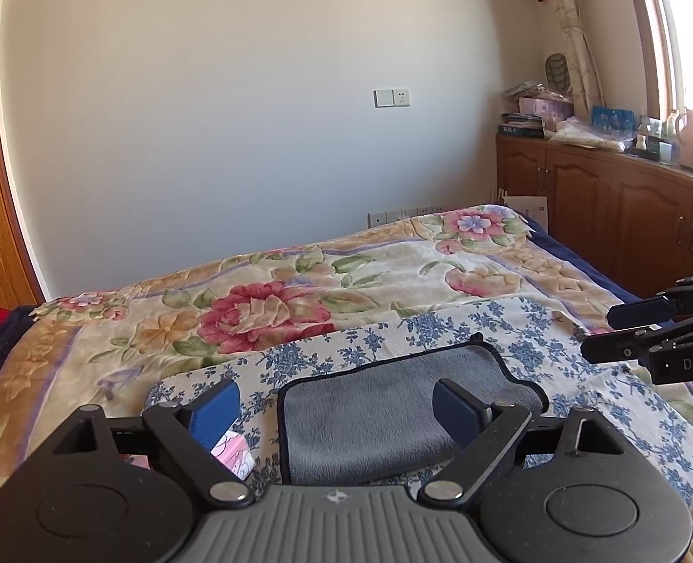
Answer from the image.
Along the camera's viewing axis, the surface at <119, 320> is 72.3 centimetres out.
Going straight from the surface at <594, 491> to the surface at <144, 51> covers 183.0 centimetres.
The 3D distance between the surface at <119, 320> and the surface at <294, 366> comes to 49.5 centimetres.
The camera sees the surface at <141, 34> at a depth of 114.8 centimetres.
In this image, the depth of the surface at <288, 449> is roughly 35.2 centimetres.
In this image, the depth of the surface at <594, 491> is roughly 4.9 centimetres.
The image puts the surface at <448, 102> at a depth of 162.8 centimetres.
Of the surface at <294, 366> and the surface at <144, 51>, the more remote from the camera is the surface at <144, 51>.
